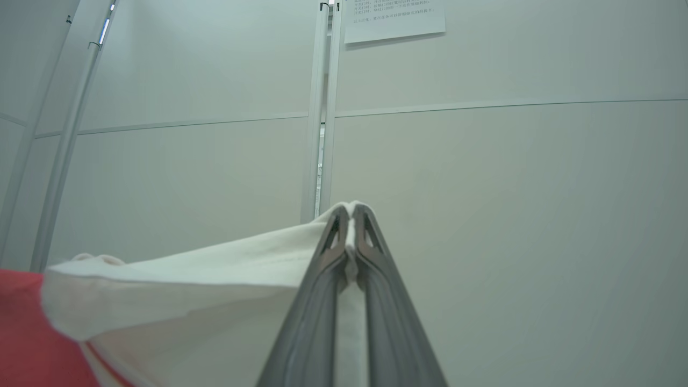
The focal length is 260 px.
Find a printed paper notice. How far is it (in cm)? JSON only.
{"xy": [394, 19], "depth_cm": 63.8}
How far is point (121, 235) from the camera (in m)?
0.73
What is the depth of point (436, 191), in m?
0.54
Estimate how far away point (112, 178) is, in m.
0.78
